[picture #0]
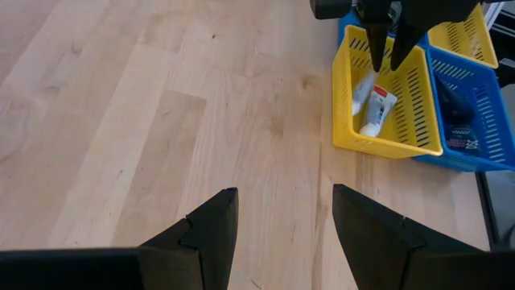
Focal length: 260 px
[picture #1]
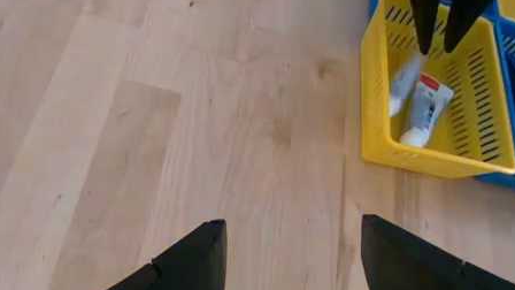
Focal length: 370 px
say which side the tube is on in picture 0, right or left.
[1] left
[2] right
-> [2] right
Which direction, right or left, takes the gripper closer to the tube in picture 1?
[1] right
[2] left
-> [1] right
